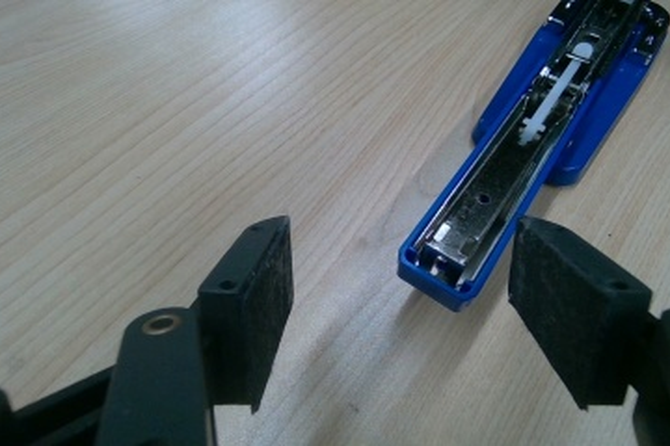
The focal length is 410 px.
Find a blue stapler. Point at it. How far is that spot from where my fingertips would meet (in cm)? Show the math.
Where the fingertips would meet: pixel (393, 249), depth ~ 11.4 cm
Blue stapler: pixel (568, 88), depth ~ 15.9 cm
Forward = object depth - fingertip depth = 15.9 - 11.4 = 4.5 cm
Right of the fingertips ~ 7.3 cm
Down from the fingertips ~ -6.1 cm
Distance = sqrt(forward**2 + right**2 + down**2) = sqrt(4.5**2 + 7.3**2 + (-6.1)**2) = 10.5 cm
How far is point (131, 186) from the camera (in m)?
0.175
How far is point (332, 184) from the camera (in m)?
0.174
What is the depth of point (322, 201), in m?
0.170
